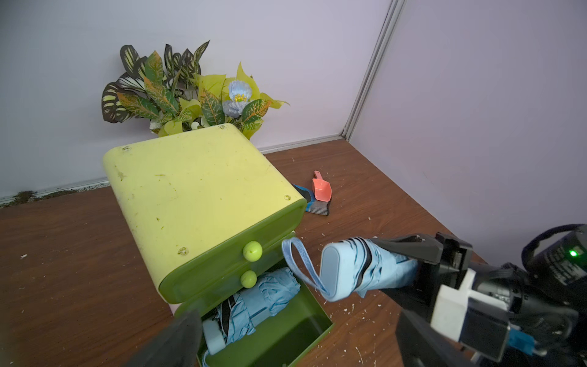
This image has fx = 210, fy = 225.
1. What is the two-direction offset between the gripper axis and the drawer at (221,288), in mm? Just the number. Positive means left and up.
97, -134
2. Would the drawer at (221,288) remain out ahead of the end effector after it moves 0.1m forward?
yes
